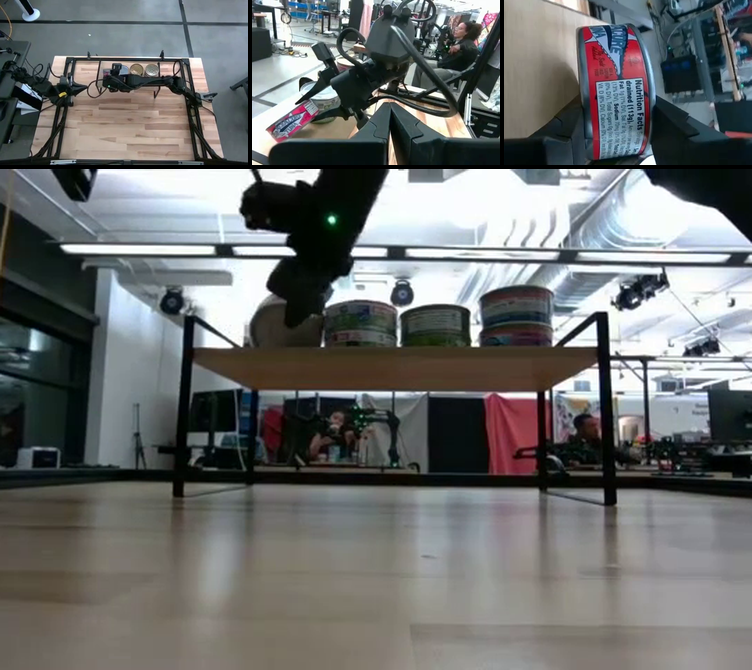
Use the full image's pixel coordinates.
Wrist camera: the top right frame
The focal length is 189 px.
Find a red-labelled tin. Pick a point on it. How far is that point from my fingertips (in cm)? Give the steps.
Where the fingertips would meet: at (619, 101), depth ≈ 10.9 cm
Red-labelled tin: at (614, 92), depth ≈ 8.3 cm
Forward = object depth - fingertip depth = 8.3 - 10.9 = -2.6 cm
Right of the fingertips ≈ -0.4 cm
Down from the fingertips ≈ -0.9 cm
Distance = √(forward² + right² + down²) = √((-2.6)² + (-0.4)² + (-0.9)²) = 2.8 cm
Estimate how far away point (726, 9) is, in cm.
284.5
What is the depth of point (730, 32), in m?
2.843
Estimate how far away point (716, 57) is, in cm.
280.9
